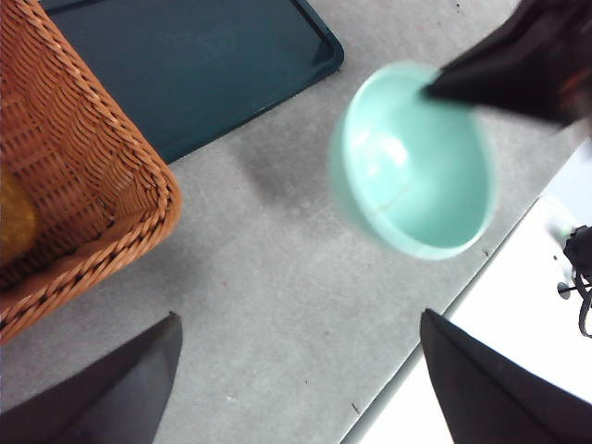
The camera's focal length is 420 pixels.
how far do the fingers have to go forward to get to the yellowish fruit near (14, 223)
Give it in mm. No need to be exact. Tell me briefly. 119 mm from the fingertips.
Looking at the image, does the yellowish fruit near (14, 223) sit to the right of the end effector? no
